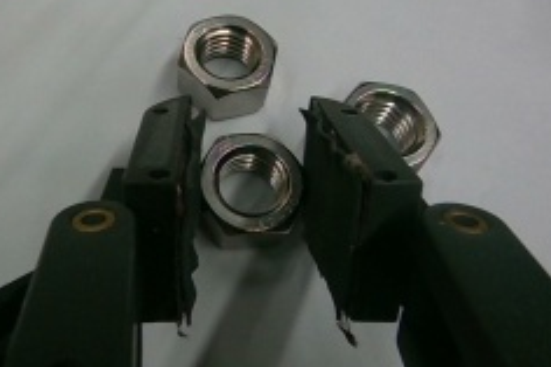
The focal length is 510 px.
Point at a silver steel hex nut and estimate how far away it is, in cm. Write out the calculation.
Position in the image: (391, 104)
Edges: (366, 83), (432, 149)
Apparent size = √((432 − 366)² + (149 − 83)²) = 93 px
Real size ≈ 1.8 cm
Distance from the camera = focal length × real size ÷ apparent size = 510 × 1.8 ÷ 93 = 9.9 cm
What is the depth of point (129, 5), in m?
0.13
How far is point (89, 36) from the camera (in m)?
0.13
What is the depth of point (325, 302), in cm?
10.1
